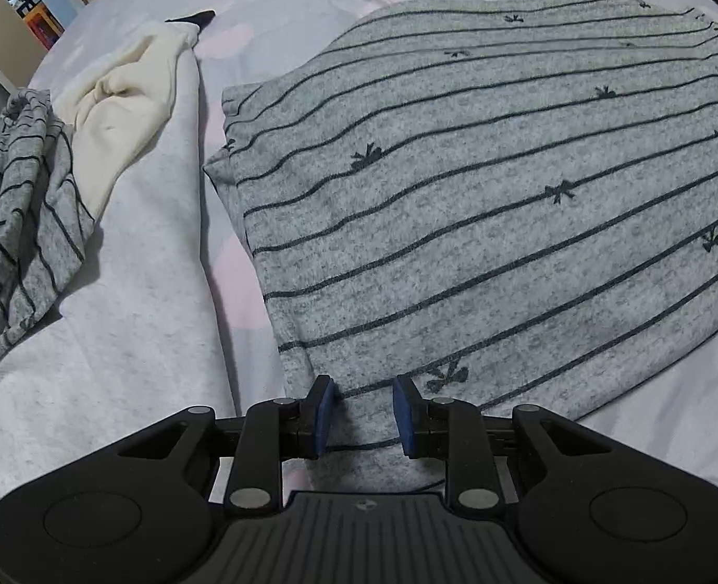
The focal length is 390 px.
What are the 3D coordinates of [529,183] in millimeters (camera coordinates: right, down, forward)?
(86, -55, 178)

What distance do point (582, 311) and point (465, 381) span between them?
64 millimetres

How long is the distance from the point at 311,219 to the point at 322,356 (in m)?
0.073

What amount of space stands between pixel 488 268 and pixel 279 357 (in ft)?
0.368

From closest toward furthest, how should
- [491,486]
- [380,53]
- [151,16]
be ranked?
[491,486]
[380,53]
[151,16]

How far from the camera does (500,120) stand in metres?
0.194

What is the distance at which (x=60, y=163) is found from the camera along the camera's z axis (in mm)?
217

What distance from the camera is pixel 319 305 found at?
0.185 m

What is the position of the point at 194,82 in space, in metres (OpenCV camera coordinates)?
(-0.143, -0.180, 0.279)

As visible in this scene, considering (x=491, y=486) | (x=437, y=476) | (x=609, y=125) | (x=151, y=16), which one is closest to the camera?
(x=491, y=486)

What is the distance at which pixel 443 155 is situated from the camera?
7.40 inches

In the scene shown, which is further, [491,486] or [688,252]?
[688,252]

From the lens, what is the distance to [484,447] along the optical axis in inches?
3.08

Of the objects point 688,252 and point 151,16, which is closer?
point 688,252

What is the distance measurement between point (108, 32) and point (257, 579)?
0.882 m

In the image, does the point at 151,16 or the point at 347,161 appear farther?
the point at 151,16

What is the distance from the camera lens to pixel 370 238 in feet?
0.616

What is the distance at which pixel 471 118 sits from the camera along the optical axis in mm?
196

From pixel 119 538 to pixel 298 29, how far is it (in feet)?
1.320

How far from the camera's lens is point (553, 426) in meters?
0.084

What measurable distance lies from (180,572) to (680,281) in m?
0.228

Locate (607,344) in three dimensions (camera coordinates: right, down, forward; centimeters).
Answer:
(11.5, 2.4, 15.3)

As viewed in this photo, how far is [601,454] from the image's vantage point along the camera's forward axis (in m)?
0.064
